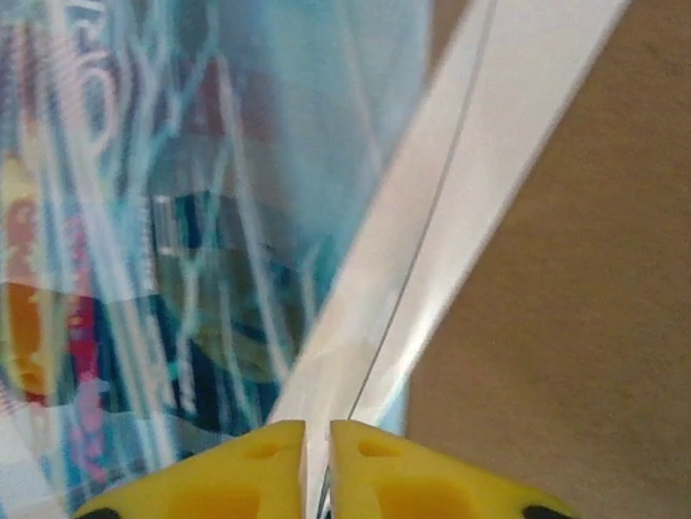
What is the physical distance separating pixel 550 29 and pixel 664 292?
0.154ft

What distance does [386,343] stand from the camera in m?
0.120

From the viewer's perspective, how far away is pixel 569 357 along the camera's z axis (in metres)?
0.100

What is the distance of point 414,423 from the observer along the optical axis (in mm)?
119

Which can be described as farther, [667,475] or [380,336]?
[380,336]

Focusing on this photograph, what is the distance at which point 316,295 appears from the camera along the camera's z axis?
0.130m

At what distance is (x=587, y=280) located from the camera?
9.7cm

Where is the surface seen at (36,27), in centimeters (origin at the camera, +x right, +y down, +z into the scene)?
(-12.0, -9.0, 20.5)

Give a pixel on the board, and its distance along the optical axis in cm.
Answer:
(612, 252), 9.4 cm

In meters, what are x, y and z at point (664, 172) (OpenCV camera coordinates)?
(0.049, -0.014, 0.089)

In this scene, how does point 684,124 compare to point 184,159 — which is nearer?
point 684,124

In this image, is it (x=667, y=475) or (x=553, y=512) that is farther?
(x=667, y=475)

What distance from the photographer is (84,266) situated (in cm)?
19.4

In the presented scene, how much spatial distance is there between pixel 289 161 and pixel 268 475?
3.13 inches

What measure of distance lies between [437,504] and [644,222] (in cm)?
5.5

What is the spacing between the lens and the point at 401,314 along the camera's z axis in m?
0.117

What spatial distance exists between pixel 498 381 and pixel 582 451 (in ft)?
0.058

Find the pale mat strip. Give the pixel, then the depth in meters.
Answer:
[484, 125], 0.104 meters

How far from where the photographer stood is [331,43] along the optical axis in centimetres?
12.2
